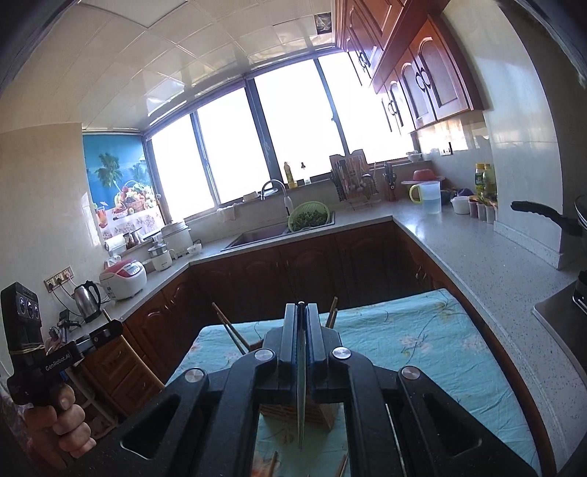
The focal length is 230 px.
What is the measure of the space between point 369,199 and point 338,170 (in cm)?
32.6

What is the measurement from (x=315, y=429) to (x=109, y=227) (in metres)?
2.057

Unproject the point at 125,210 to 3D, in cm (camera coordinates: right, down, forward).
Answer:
(-161.0, -39.0, 162.9)

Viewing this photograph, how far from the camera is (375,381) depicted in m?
0.060

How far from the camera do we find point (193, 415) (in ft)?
0.152

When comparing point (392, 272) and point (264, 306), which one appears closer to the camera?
point (392, 272)

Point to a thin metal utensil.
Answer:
(302, 385)

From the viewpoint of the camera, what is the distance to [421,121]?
3.103 feet

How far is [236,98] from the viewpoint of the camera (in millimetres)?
1750

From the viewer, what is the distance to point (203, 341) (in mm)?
635

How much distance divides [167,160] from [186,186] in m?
0.405

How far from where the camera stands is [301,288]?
1.476m

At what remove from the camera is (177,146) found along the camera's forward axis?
6.444 ft

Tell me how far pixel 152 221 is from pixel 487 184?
2725 millimetres

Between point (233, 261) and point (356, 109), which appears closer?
point (233, 261)

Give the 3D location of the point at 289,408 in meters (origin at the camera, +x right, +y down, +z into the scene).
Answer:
(-0.014, 0.245, 0.293)

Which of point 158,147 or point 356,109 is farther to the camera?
point 158,147

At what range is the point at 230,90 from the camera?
1.692 metres
